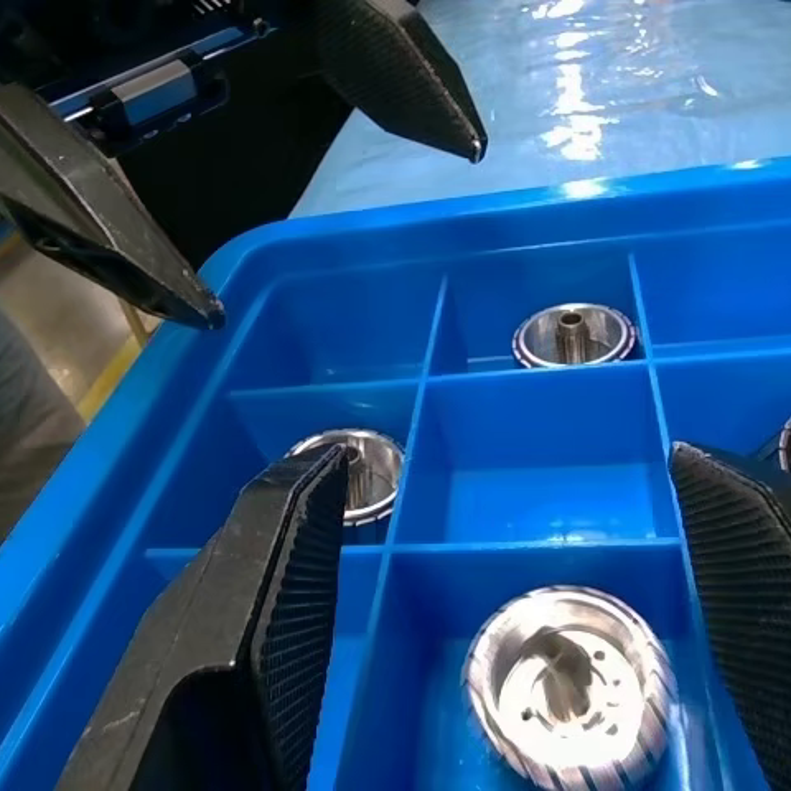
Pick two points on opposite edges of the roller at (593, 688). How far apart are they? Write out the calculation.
Actual size ≈ 3.9 cm
Edges: (467, 688), (674, 688)
Apparent size = 674 - 467 = 207 px
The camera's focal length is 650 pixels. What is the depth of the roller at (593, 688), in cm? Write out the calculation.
Depth = focal length · actual size / apparent size = 650 · 3.9 / 207 = 12.2 cm
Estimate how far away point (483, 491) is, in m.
0.176
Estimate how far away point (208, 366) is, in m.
0.174
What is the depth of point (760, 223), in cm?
17.4
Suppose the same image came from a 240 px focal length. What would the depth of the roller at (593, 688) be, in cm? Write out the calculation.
Depth = focal length · actual size / apparent size = 240 · 3.9 / 207 = 4.5 cm
